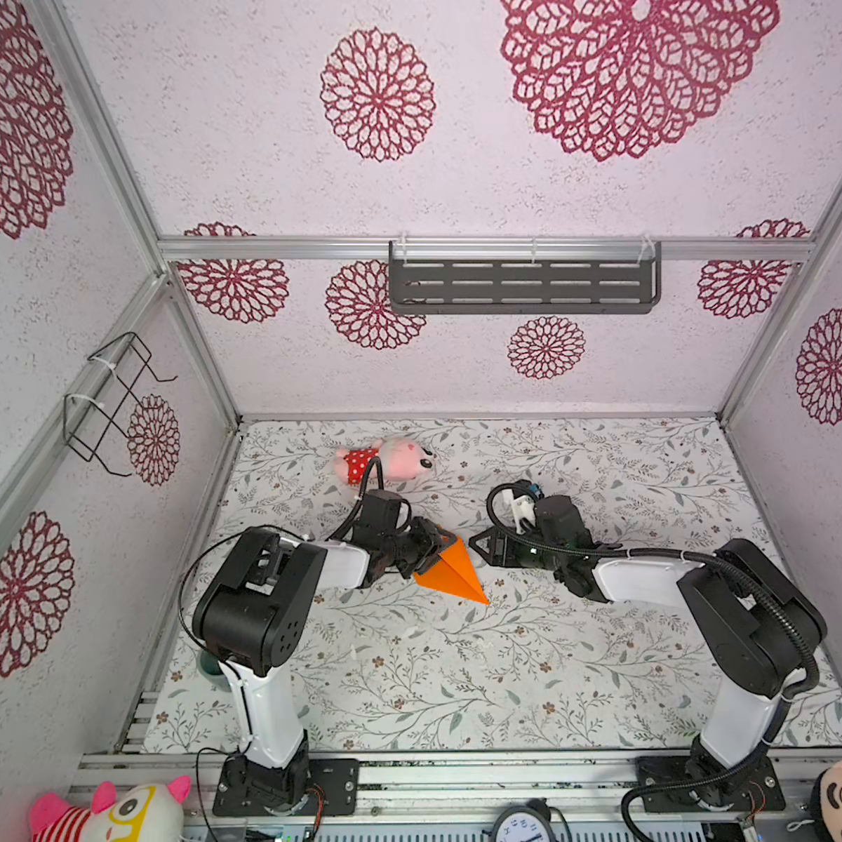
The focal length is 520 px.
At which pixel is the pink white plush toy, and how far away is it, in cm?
(143, 812), 67.1 cm
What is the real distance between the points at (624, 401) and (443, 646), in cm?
73.5
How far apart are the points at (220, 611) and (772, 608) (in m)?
0.51
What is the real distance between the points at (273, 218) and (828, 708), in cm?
123.3
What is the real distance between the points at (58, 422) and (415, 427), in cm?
67.8
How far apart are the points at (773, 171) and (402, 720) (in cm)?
108.1
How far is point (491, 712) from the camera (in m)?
0.82
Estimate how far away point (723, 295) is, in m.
1.05
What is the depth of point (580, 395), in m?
1.25
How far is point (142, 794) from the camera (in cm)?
69.8
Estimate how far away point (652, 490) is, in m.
1.11
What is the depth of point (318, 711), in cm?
82.7
